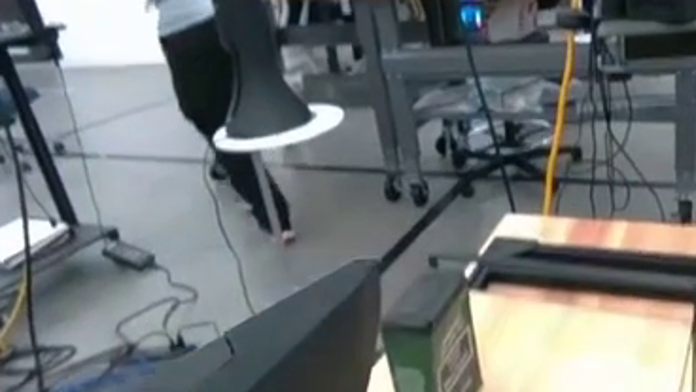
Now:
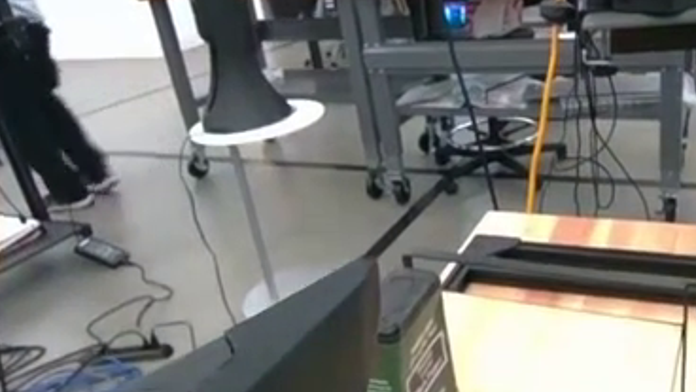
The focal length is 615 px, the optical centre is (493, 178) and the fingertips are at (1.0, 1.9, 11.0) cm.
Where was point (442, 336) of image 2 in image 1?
[468, 331]
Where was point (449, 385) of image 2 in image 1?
[475, 377]
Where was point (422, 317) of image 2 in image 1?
[451, 313]
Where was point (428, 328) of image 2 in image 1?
[456, 323]
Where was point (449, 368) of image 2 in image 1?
[474, 361]
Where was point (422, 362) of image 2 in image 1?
[451, 355]
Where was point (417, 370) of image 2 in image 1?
[446, 362]
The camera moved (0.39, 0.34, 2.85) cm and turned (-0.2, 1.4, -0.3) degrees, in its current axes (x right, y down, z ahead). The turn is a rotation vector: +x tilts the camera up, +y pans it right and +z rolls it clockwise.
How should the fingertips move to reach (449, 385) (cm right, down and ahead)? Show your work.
In image 1: (475, 377)
Lens distortion: small
With the camera's turn undone = (475, 377) rotated by (0.2, -1.4, 0.3) degrees = (459, 375)
Shift in x = 459 - 449 = 10 px
Pixels from centre = 459 - 493 = -34 px
Depth = (focal length * move right - pixels from centre * move ahead) / shift = (615 * 0.39 - (-34) * 2.85) / 10 = (239.85 - (-96.9)) / 10 = 336.75 / 10 = 33.7 cm
Right of the camera = (x - centre x) * depth / focal length = (449 - 493) * 33.7 / 615 = -2.4 cm
Down from the camera = (y - centre y) * depth / focal length = (385 - 178) * 33.7 / 615 = 11.3 cm
From the fingertips = (right, down, depth) - fingertips = (-2.4, 11.3, 33.7) - (1.0, 1.9, 11.0) = (-3.4, 9.4, 22.7) cm
Between the fingers? no
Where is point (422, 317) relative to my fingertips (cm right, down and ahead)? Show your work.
In image 1: (451, 313)
Lens distortion: small
With the camera's turn undone = (451, 313) rotated by (0.2, -1.4, 0.3) degrees = (435, 311)
Shift in x = 435 - 422 = 13 px
Pixels from centre = 435 - 493 = -58 px
Depth = (focal length * move right - pixels from centre * move ahead) / shift = (615 * 0.39 - (-58) * 2.85) / 13 = (239.85 - (-165.3)) / 13 = 405.15 / 13 = 31.2 cm
Right of the camera = (x - centre x) * depth / focal length = (422 - 493) * 31.2 / 615 = -3.6 cm
Down from the camera = (y - centre y) * depth / focal length = (317 - 178) * 31.2 / 615 = 7.1 cm
From the fingertips = (right, down, depth) - fingertips = (-3.6, 7.1, 31.2) - (1.0, 1.9, 11.0) = (-4.6, 5.2, 20.2) cm
Between the fingers? no
